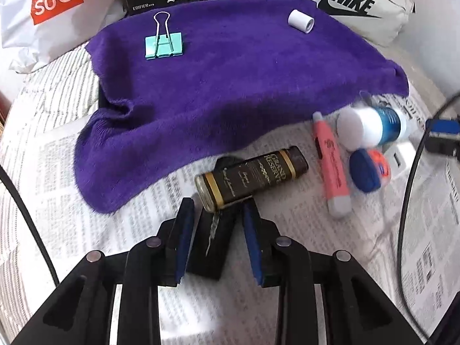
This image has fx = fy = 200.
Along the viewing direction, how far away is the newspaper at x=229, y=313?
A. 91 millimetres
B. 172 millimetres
A.

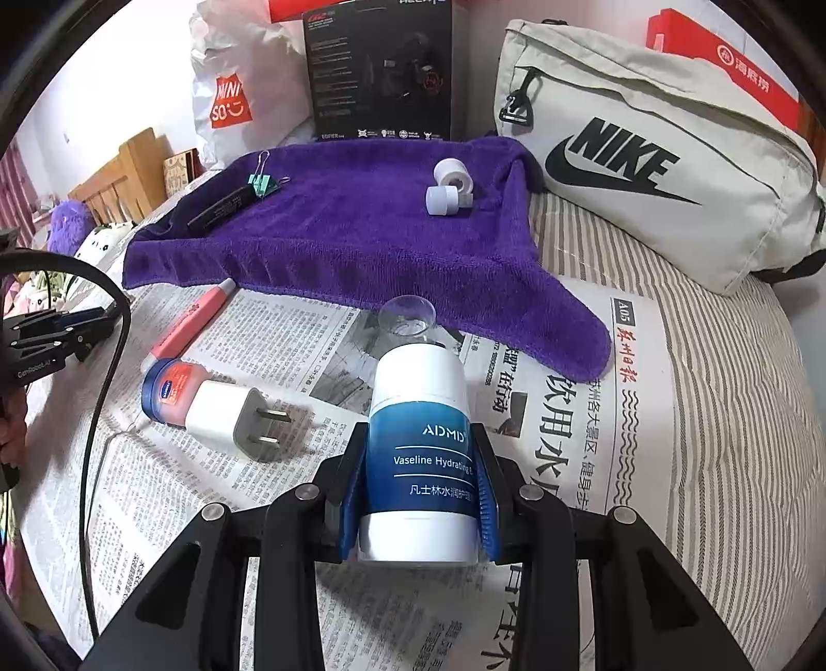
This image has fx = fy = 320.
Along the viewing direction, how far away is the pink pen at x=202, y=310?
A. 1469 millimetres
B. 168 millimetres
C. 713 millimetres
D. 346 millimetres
B.

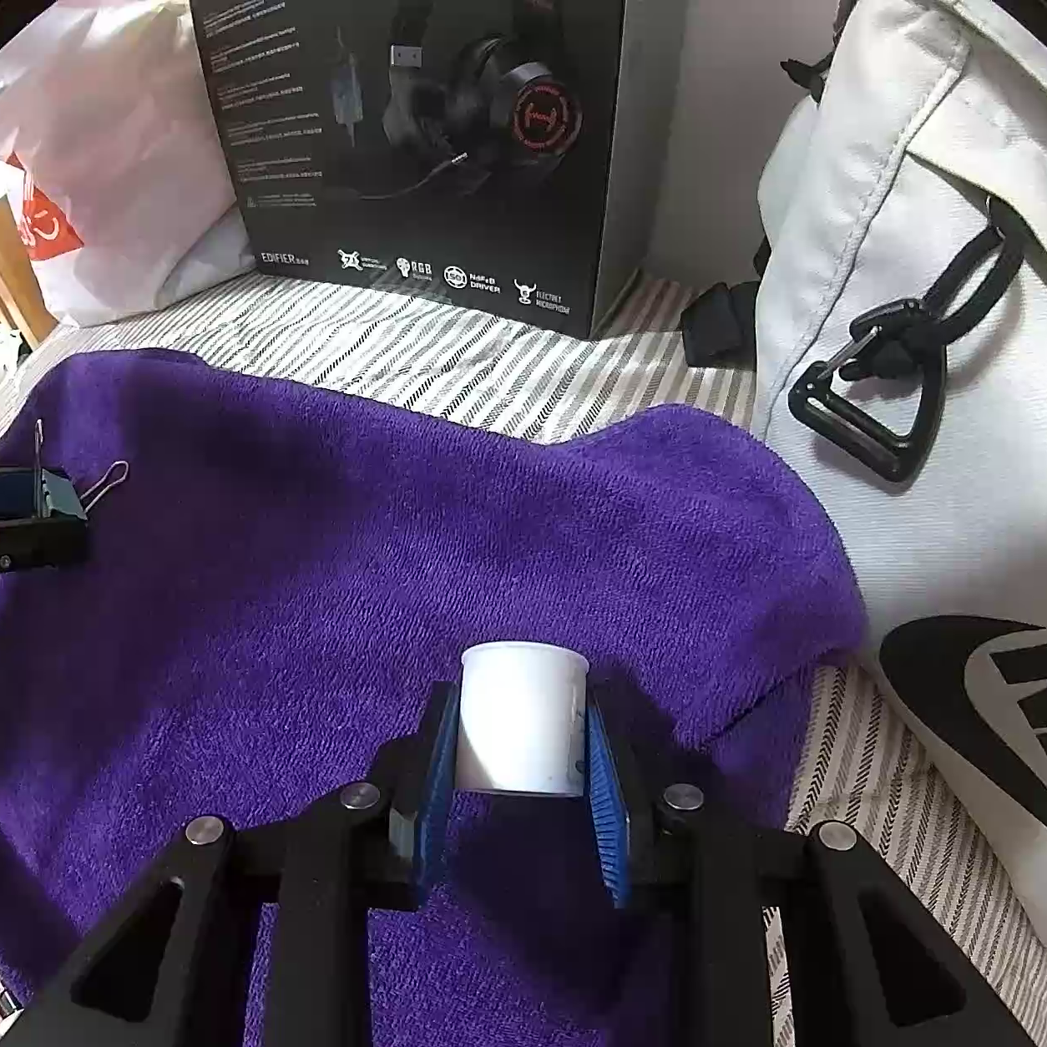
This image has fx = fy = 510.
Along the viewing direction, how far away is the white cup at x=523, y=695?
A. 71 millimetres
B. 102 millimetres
B.

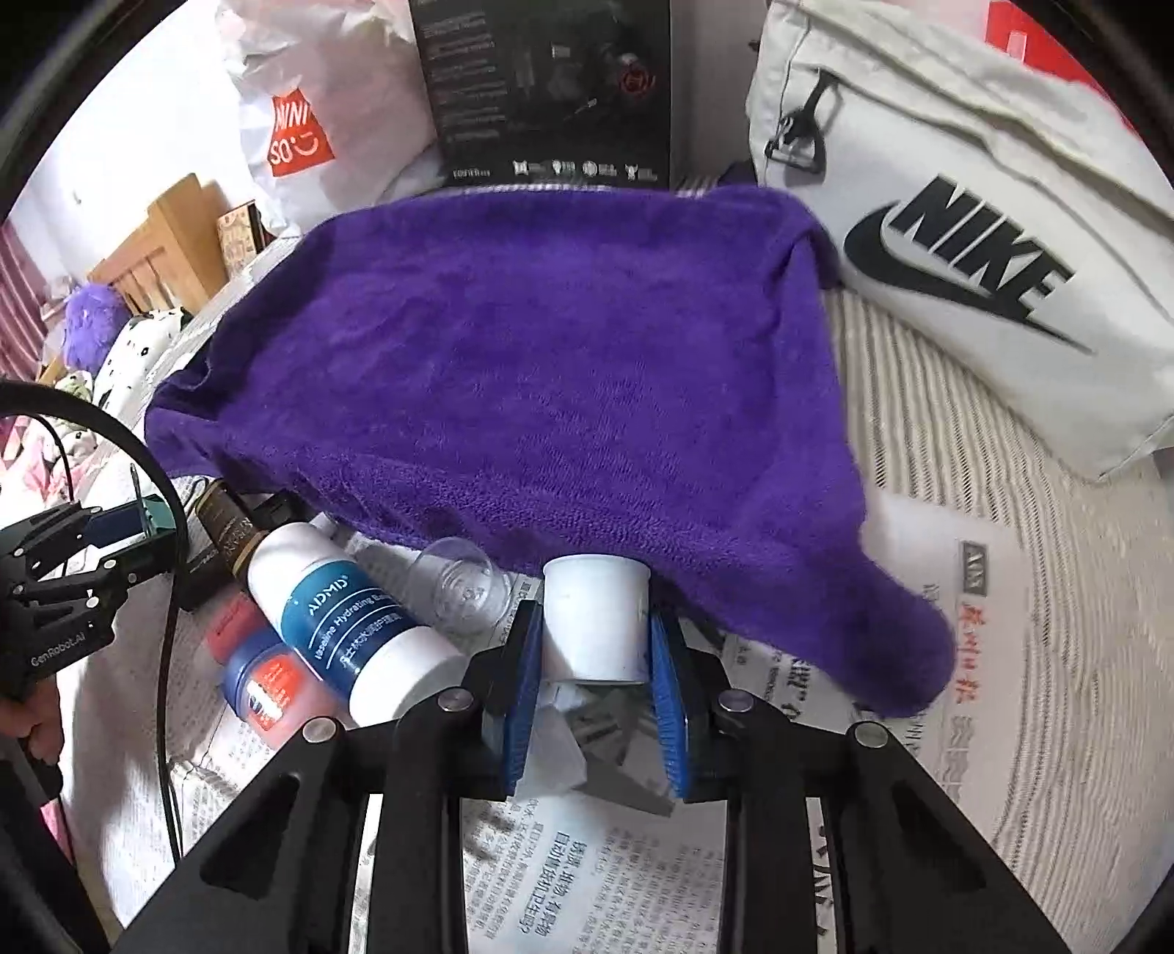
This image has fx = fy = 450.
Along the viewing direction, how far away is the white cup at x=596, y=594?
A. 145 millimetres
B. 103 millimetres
B.

